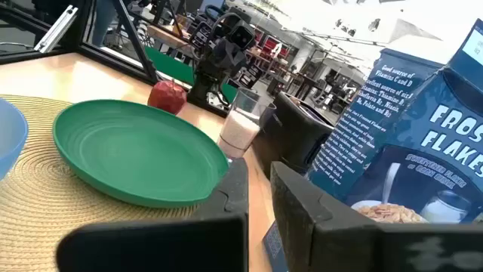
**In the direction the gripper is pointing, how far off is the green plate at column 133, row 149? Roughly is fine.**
0.25 m

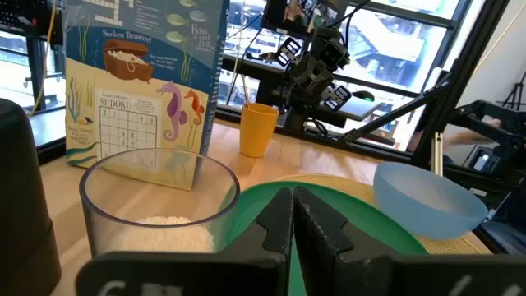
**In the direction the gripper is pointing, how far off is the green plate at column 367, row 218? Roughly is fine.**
0.25 m

